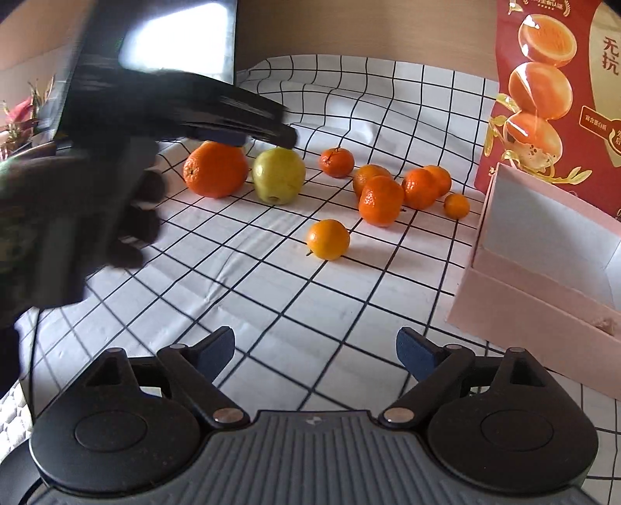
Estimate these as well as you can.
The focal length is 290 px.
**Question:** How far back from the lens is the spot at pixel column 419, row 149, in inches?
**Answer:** 14.3 inches

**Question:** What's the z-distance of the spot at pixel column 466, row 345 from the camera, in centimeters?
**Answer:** 17.3 centimeters

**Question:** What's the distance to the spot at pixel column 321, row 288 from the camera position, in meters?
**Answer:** 0.217 meters

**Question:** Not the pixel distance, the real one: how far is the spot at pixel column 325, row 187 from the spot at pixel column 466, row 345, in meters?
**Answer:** 0.246 meters

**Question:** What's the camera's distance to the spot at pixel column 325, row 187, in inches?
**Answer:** 13.7 inches

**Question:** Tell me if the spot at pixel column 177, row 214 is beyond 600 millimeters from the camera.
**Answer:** no

